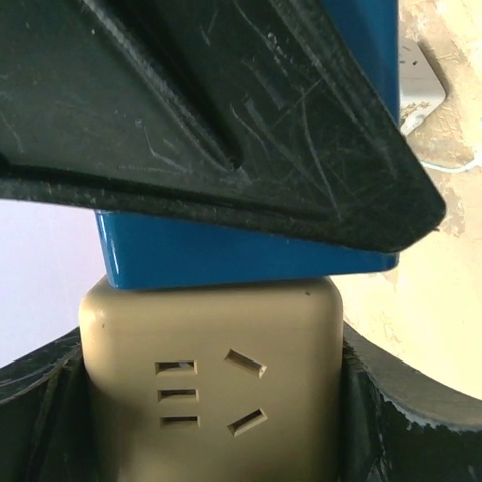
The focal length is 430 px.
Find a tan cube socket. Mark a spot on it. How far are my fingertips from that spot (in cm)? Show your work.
Where the fingertips would meet: pixel (225, 315), depth ≈ 14.8 cm
Tan cube socket: pixel (214, 360), depth ≈ 9.2 cm
Forward = object depth - fingertip depth = 9.2 - 14.8 = -5.6 cm
Right of the fingertips ≈ 0.1 cm
Down from the fingertips ≈ 0.1 cm
Distance = sqrt(forward^2 + right^2 + down^2) = sqrt((-5.6)^2 + 0.1^2 + 0.1^2) = 5.6 cm
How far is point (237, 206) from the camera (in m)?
0.073
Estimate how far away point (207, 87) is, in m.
0.068
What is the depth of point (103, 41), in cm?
6.6
